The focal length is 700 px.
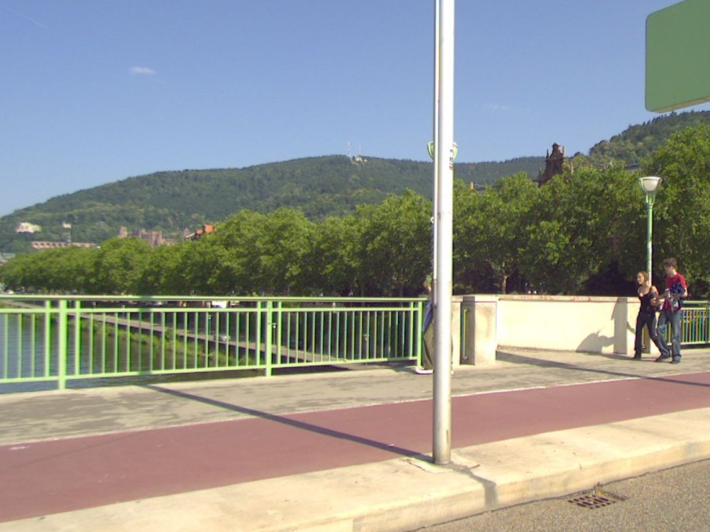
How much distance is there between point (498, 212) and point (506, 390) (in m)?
60.1

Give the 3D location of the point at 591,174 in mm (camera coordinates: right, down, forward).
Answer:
(19911, -7486, 57240)

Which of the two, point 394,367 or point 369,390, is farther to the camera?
point 394,367

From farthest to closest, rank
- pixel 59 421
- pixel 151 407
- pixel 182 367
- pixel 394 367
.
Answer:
pixel 394 367, pixel 182 367, pixel 151 407, pixel 59 421

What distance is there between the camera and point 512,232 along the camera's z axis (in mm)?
63490

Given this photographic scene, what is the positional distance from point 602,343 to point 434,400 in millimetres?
6984

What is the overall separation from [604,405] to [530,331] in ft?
20.8

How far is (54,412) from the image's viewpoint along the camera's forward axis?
719 centimetres

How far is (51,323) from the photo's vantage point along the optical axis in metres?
8.51

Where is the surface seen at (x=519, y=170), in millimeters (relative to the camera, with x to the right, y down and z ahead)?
(17243, -9536, 71613)

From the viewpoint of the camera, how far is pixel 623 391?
8480 mm

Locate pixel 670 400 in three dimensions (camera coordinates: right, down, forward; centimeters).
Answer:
(372, 152, 781)

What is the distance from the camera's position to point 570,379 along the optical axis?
942cm

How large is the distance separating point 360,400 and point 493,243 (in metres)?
61.5

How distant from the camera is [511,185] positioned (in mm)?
68661

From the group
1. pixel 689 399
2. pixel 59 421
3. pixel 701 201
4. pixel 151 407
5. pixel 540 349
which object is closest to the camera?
pixel 59 421

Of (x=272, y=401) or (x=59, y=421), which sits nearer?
(x=59, y=421)

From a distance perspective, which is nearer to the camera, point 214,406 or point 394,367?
point 214,406

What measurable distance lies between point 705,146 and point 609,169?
780 centimetres

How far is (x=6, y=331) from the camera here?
8213mm

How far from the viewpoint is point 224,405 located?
7.48m

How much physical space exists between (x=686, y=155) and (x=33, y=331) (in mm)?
53787

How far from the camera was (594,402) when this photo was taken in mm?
7609
